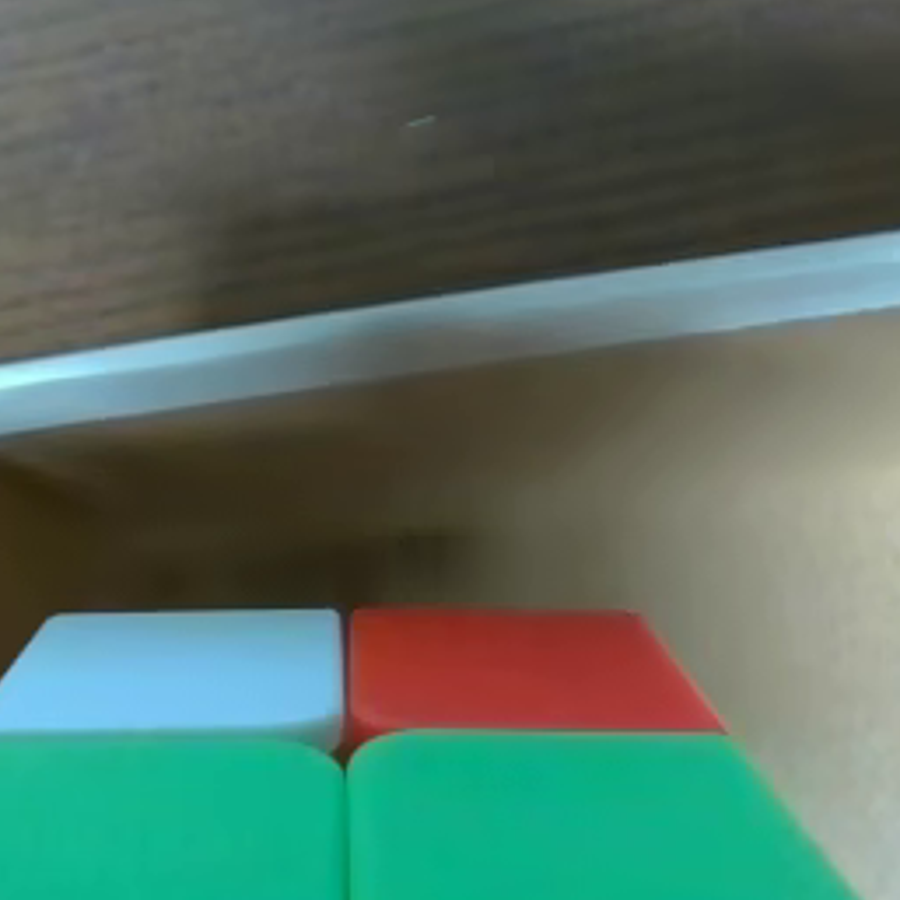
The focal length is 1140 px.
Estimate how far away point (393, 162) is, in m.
0.206
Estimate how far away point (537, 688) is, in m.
0.084
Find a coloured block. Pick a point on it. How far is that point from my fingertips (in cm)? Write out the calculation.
Where the fingertips would meet: at (322, 853), depth ≈ 9.5 cm
Coloured block: at (197, 674), depth ≈ 8.7 cm
Ahead = object depth − fingertip depth = 8.7 − 9.5 = -0.8 cm
Right of the fingertips ≈ -0.9 cm
Down from the fingertips ≈ -1.7 cm
Total distance = √(ahead² + right² + down²) = √((-0.8)² + (-0.9)² + (-1.7)²) = 2.1 cm
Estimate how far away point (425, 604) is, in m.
0.185
